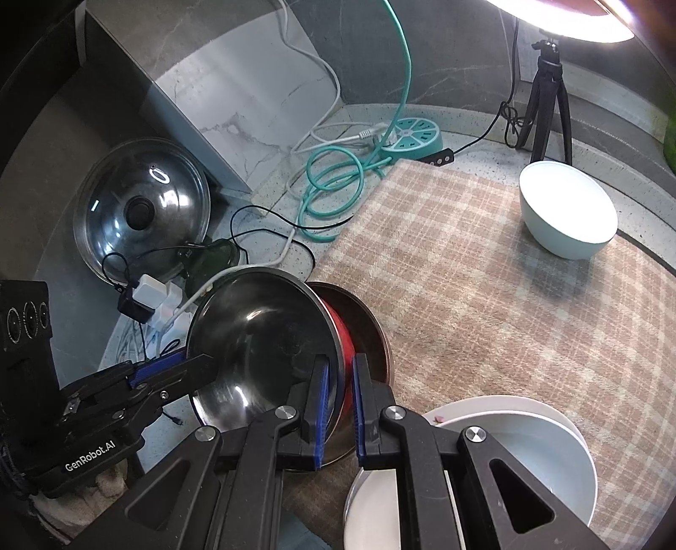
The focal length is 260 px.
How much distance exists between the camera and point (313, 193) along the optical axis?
39.1 centimetres

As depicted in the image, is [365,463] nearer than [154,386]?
Yes

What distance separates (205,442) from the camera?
0.194 feet

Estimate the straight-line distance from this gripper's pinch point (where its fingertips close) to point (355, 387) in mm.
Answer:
35

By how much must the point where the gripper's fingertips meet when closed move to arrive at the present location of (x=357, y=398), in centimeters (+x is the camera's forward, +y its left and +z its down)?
(-4.1, -0.5, 0.1)

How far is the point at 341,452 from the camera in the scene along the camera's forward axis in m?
0.15

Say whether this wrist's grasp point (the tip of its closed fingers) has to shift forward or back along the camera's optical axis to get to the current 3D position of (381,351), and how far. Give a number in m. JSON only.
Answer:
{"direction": "forward", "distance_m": 0.031}

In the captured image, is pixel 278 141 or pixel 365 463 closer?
pixel 365 463

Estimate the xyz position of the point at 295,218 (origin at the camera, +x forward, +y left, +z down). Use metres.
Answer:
(0.408, 0.071, -0.122)

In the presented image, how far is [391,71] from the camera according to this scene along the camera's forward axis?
0.33 metres

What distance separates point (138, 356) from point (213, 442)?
0.51 metres

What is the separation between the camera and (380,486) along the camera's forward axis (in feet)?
0.45

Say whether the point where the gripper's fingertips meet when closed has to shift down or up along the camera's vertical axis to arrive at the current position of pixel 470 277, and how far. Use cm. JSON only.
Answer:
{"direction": "up", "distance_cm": 5.2}

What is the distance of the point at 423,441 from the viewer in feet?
0.21

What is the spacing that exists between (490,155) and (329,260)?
1.007 ft

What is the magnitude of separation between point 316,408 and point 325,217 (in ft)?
1.10

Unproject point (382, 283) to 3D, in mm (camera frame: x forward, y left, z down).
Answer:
(257, -43, -11)

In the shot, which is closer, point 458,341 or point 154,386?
point 154,386

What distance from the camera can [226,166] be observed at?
0.37 metres

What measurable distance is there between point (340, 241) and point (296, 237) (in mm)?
116

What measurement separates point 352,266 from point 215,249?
30.4 centimetres

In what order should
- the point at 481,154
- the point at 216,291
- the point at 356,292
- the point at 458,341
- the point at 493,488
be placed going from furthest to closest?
the point at 481,154
the point at 356,292
the point at 458,341
the point at 216,291
the point at 493,488

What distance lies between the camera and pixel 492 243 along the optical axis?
22.7cm

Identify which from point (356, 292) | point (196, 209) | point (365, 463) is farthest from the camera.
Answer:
point (196, 209)

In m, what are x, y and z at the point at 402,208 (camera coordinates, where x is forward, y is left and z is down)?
(0.292, -0.074, -0.101)

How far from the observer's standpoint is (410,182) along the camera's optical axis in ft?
0.99

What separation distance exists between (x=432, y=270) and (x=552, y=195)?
14.4cm
